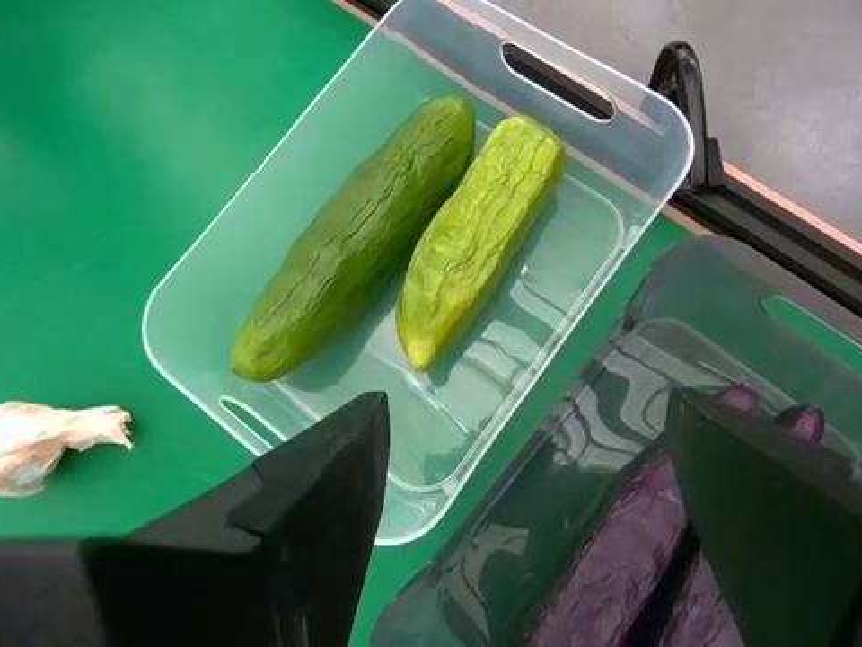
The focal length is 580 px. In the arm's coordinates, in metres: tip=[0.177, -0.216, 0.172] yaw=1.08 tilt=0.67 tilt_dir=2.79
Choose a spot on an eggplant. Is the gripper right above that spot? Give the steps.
Eggplant: at (602, 592)
Where the gripper would land: (524, 470)
Error right in the picture ≈ 0.028 m
Error up in the picture ≈ -0.046 m
Picture right, in the arm's axes = (cos(yaw), sin(yaw)) = (cos(1.08), sin(1.08)) = (0.471, 0.882)
Picture up, in the arm's axes = (-sin(yaw), cos(yaw)) = (-0.882, 0.471)
Move = error right * picture right + error up * picture up = 0.028 * (0.471, 0.882) + (-0.046) * (-0.882, 0.471) = (0.054, 0.003) m
Goal = tip + move = (0.177, -0.216) + (0.054, 0.003) = (0.231, -0.213) m
Length of the move = sqrt(0.054^2 + 0.003^2) = 0.054 m
Lined up (within 0.02 m)? 0.054 >= 0.02, so no
